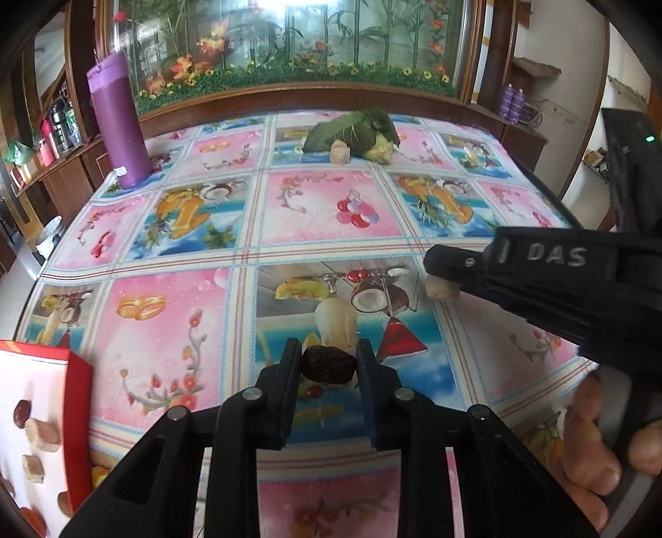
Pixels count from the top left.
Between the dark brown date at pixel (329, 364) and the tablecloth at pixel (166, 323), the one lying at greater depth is the tablecloth.
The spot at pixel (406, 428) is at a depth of six centimetres.
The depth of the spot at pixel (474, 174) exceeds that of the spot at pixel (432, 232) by ten centimetres.
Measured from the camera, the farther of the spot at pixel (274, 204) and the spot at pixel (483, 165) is the spot at pixel (483, 165).
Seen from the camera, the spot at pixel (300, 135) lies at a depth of thirty-five centimetres.
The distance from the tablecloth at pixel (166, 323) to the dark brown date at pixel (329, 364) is thirteen centimetres.
